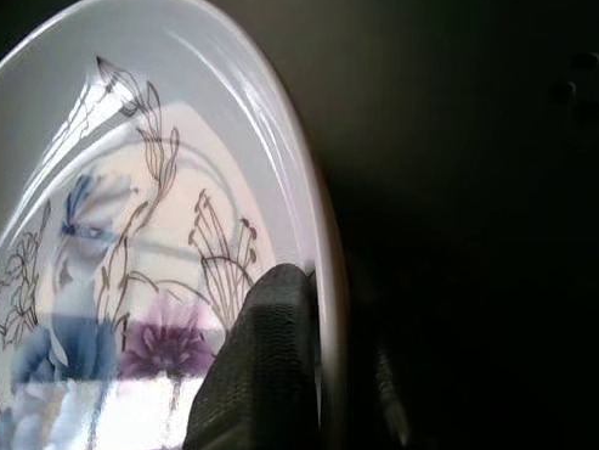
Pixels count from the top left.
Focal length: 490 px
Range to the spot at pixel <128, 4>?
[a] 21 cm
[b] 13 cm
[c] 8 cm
b
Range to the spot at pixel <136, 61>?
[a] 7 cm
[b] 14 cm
b
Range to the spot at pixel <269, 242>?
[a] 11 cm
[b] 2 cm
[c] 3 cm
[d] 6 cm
a
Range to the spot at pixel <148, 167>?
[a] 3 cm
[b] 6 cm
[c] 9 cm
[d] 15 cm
d
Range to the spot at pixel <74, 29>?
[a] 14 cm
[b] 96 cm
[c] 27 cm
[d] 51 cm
a
